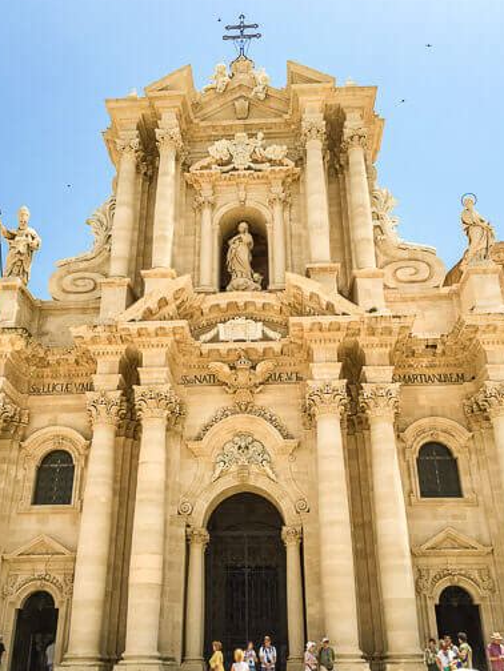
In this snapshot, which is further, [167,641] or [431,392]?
[431,392]

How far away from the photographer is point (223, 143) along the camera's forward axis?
25702mm

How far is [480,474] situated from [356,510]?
377 centimetres

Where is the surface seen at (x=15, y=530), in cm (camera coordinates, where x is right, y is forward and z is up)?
(-691, 2013, -570)

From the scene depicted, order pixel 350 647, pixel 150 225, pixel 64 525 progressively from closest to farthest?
1. pixel 350 647
2. pixel 64 525
3. pixel 150 225

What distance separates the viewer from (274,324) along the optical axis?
856 inches

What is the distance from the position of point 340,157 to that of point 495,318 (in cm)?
880

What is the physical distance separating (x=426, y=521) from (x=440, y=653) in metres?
4.68

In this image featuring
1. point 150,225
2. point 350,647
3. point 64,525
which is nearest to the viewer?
point 350,647

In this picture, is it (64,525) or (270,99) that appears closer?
(64,525)

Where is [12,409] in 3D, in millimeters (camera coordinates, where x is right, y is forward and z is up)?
(-7070, 20498, -2186)

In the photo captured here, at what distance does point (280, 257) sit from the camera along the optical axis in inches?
930

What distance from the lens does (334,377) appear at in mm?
19682

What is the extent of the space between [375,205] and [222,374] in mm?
8895

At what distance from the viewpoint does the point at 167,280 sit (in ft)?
71.7

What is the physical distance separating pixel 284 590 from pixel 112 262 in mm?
11632

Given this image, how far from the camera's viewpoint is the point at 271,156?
2526cm

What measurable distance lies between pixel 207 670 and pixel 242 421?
6966 mm

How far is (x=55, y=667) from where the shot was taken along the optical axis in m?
17.3

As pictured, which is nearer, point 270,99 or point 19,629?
point 19,629

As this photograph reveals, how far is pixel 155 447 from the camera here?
62.4 feet

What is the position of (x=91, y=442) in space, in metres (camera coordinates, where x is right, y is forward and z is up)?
(-4.73, 20.41, -3.16)

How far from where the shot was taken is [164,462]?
19.1m
